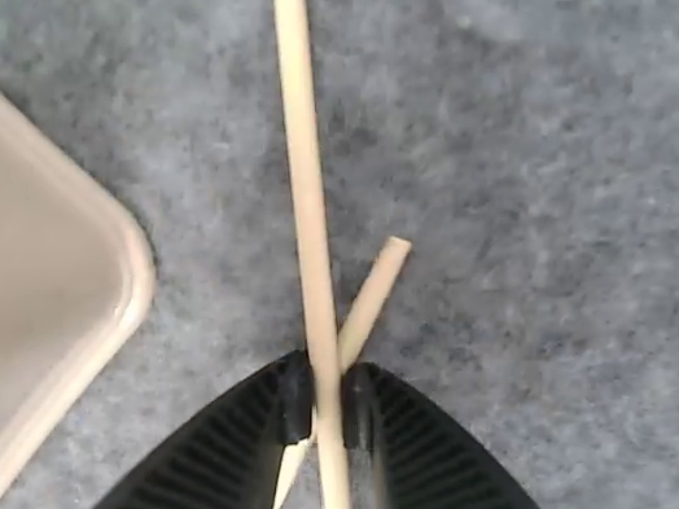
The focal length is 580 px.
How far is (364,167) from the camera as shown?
11.5 centimetres

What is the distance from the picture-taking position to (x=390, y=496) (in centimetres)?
8.9

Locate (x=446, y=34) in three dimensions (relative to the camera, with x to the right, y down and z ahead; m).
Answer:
(0.020, -0.040, 0.109)

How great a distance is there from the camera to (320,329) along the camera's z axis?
11.8 cm

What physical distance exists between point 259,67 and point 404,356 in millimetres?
64

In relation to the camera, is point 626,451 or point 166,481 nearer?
point 166,481

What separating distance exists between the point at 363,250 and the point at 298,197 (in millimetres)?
17

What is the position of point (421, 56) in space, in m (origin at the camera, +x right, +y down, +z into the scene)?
(0.015, -0.037, 0.110)

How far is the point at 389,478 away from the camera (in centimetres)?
9.2

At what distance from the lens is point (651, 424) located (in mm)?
110

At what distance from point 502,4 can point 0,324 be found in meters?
0.122

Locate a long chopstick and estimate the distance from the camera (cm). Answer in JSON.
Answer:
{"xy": [303, 159], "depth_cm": 11.5}

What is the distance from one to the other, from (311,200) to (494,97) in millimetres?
39

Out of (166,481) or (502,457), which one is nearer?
(166,481)

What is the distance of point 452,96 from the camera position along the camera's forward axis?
0.110 metres

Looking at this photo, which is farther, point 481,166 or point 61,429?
point 61,429

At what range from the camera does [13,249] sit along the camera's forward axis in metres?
0.128

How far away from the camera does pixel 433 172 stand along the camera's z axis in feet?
0.370
